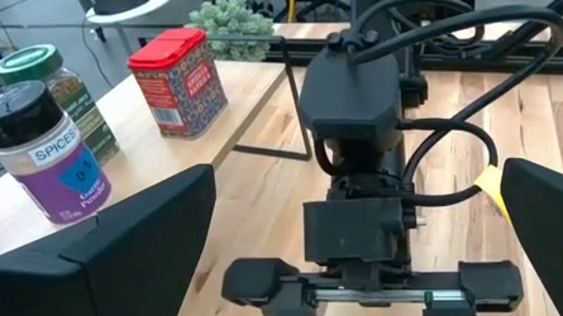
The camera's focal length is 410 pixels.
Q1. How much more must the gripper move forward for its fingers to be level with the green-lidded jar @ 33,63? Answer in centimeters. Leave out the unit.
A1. 20.1

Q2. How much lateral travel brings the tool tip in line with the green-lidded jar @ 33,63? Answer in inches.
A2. left by 8.9

